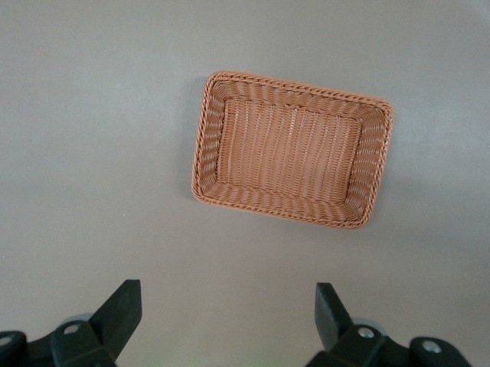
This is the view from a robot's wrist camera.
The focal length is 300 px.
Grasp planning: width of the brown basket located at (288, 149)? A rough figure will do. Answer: The real width of the brown basket located at (288, 149) is roughly 0.34 m.
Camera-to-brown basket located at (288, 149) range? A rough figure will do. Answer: From the lens, the brown basket located at (288, 149) is about 0.60 m away.
